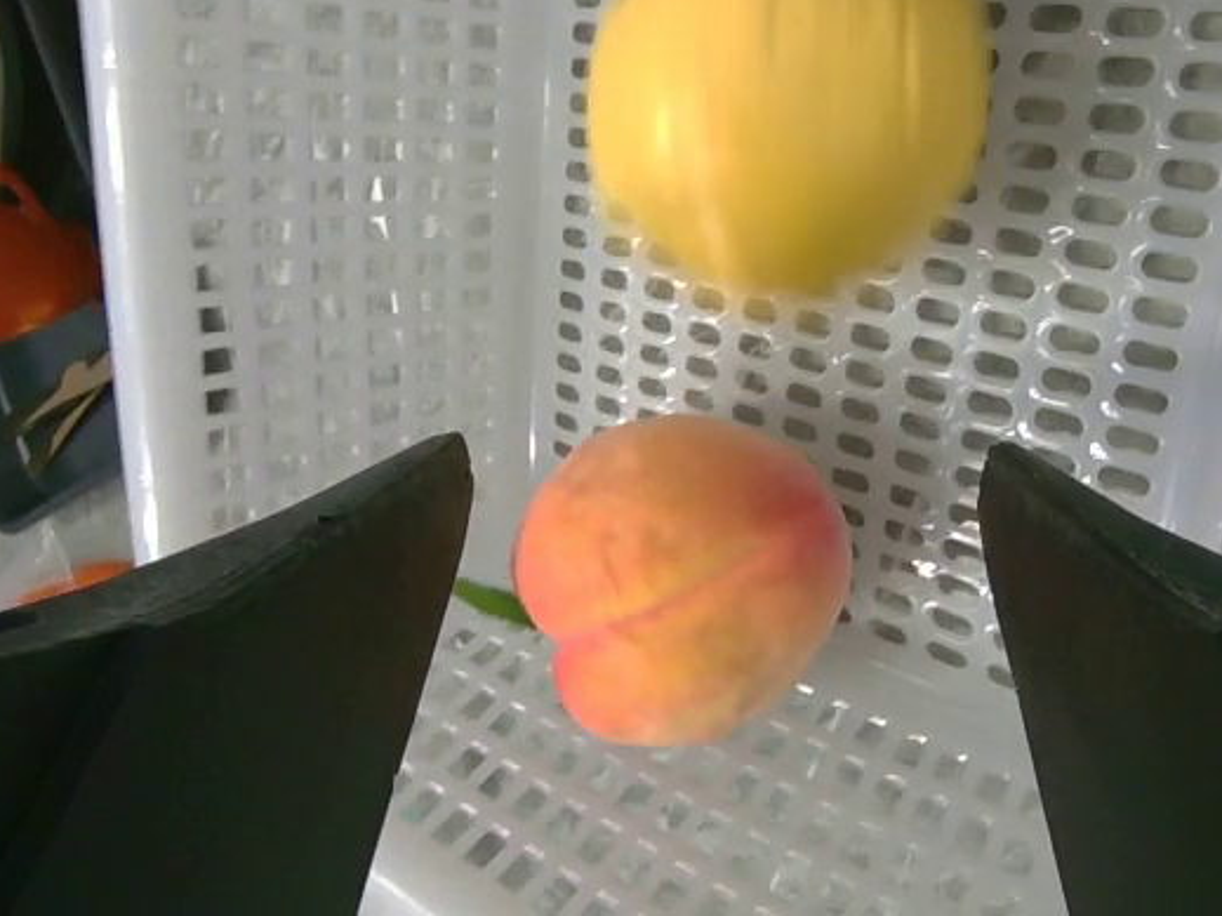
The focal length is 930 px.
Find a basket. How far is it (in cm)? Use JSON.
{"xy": [283, 69], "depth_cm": 21.8}
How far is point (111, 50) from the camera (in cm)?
19.6
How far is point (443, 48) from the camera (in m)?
0.242
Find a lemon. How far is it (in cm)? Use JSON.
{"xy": [792, 81], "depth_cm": 15.4}
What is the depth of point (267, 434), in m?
0.242
